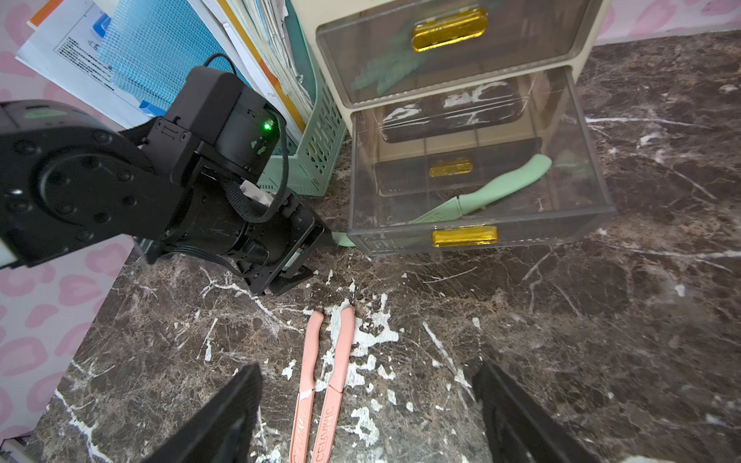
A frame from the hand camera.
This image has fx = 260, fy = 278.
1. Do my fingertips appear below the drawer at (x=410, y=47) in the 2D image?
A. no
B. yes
B. yes
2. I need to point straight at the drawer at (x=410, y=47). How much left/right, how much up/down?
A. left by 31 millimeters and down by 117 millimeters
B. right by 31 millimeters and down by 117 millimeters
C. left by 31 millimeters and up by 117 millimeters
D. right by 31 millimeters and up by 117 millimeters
D. right by 31 millimeters and up by 117 millimeters
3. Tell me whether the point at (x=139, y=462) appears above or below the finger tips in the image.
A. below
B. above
A. below
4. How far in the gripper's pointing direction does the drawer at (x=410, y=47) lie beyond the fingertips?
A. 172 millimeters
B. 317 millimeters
A. 172 millimeters
